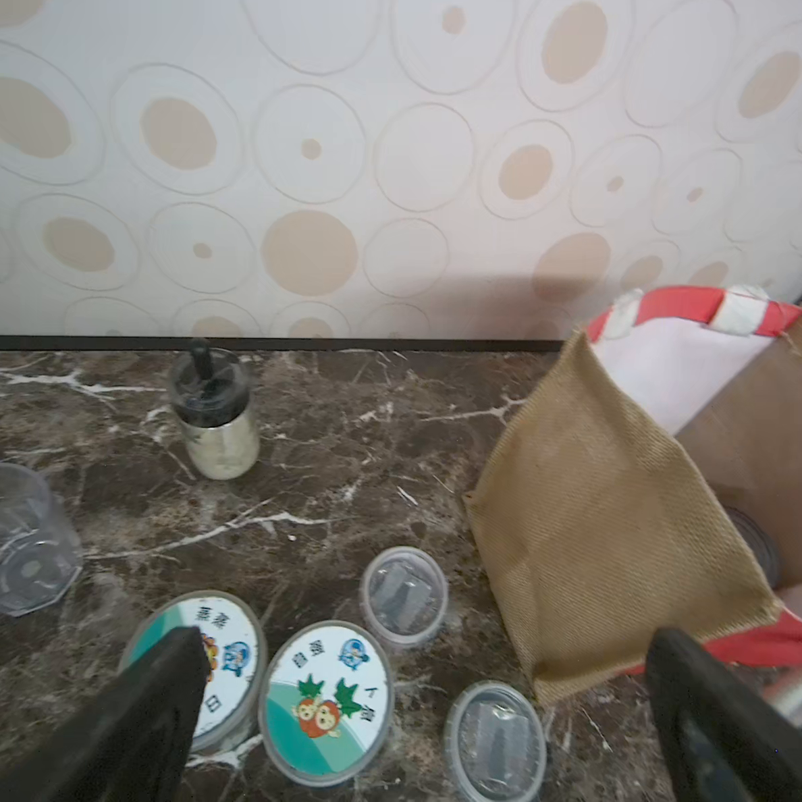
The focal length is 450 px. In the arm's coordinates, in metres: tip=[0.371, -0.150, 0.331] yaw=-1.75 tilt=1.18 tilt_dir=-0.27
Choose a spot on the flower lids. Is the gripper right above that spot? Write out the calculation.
Flower lids: at (327, 701)
Spot straight below the gripper: (345, 750)
Gap right in the picture ~ -0.014 m
Gap up in the picture ~ 0.023 m
Picture right, in the arm's axes = (cos(yaw), sin(yaw)) = (cos(-1.75), sin(-1.75)) = (-0.178, -0.984)
Picture up, in the arm's axes = (-sin(yaw), cos(yaw)) = (0.984, -0.178)
Move = gap right * picture right + gap up * picture up = -0.014 * (-0.178, -0.984) + 0.023 * (0.984, -0.178) = (0.025, 0.010) m
New position = tip + move = (0.371, -0.150) + (0.025, 0.010) = (0.396, -0.140) m
Distance to move = sqrt(0.025**2 + 0.010**2) = 0.027 m
Lined up (within 0.02 m)? 0.027 >= 0.02, so no
